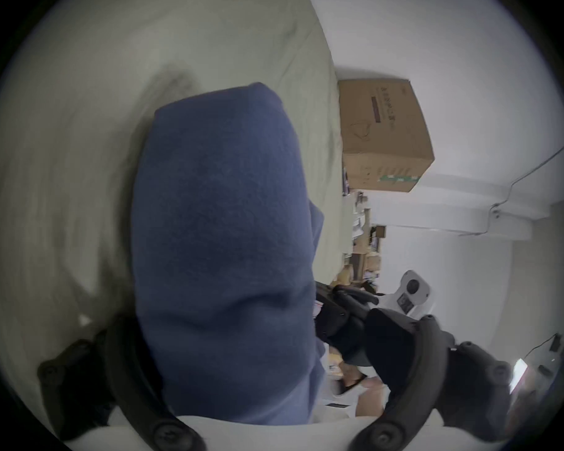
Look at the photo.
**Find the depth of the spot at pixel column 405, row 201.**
2544 mm

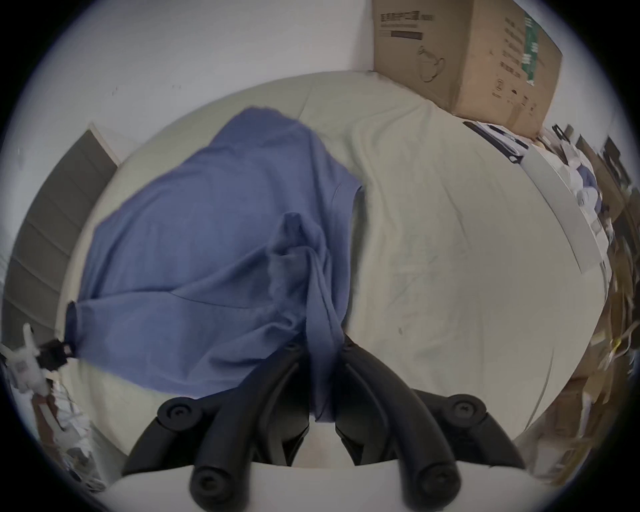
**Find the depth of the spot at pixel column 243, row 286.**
164 mm

